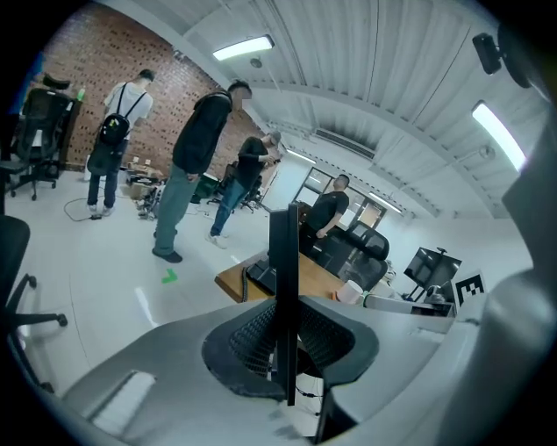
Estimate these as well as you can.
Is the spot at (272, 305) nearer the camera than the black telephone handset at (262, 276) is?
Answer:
Yes
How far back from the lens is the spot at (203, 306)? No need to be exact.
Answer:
Around 83 centimeters.
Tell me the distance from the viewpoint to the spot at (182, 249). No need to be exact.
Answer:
120 centimeters.
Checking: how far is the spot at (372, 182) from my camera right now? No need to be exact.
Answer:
Approximately 353 centimeters.
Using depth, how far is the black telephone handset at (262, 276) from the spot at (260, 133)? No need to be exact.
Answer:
roughly 438 centimeters
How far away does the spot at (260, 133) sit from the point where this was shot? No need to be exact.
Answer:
About 363 centimeters from the camera.
